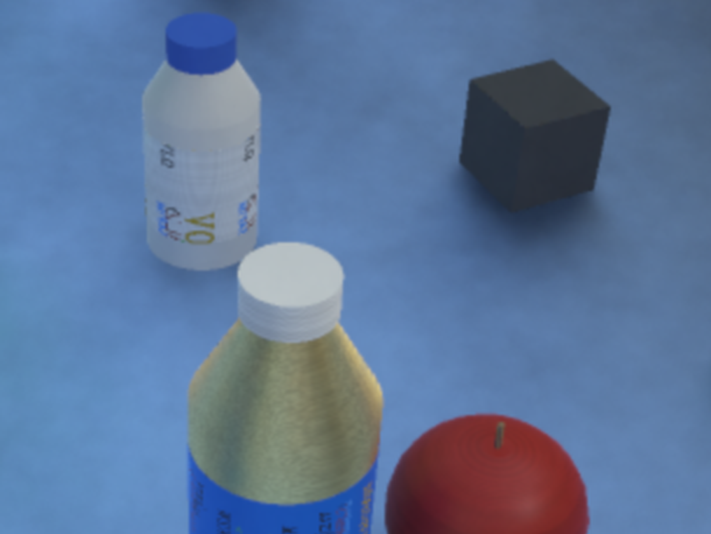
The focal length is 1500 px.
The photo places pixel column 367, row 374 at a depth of 45 cm.
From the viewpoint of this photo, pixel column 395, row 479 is 52 cm away.
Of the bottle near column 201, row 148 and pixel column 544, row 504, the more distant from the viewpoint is the bottle near column 201, row 148.
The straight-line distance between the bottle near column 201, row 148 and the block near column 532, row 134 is 16 cm.
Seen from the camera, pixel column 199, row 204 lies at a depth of 66 cm.
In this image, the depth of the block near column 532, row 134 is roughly 71 cm.
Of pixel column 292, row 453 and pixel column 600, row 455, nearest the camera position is pixel column 292, row 453.
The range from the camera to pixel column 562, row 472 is 51 cm.
